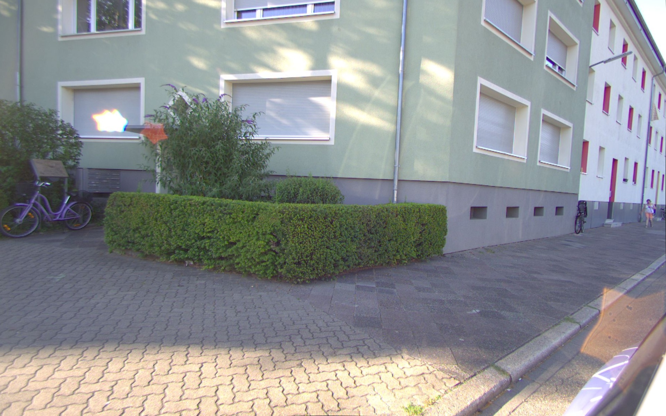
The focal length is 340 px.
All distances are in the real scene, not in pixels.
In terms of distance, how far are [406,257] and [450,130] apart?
116 inches

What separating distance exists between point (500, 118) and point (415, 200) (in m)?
4.38

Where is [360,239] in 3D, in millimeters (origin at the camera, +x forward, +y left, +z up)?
(5540, -509, -545)

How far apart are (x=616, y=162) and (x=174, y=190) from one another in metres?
22.6

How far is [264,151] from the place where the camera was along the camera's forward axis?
8695 millimetres

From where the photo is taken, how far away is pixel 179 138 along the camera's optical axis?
244 inches

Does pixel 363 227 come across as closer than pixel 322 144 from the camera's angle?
Yes

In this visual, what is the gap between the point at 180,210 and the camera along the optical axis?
522 cm

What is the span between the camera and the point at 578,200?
1358 centimetres

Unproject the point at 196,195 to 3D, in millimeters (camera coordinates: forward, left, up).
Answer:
(5942, 2276, 150)

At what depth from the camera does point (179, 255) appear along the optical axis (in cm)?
532

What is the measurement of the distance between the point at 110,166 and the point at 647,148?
103 ft

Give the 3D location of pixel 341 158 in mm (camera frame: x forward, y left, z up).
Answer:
(8238, -303, 1037)

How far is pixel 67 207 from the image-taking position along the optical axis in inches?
305

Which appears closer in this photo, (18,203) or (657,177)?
(18,203)

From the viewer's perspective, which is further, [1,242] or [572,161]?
[572,161]

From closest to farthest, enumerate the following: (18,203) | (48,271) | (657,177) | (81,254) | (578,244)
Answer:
(48,271), (81,254), (18,203), (578,244), (657,177)

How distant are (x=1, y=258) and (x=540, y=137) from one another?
1306 centimetres

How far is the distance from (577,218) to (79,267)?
16.1 meters

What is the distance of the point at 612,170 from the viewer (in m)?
17.8

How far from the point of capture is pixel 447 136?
7.58 m

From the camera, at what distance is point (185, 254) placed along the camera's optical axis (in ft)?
17.3

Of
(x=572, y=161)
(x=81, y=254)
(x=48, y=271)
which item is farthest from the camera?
(x=572, y=161)
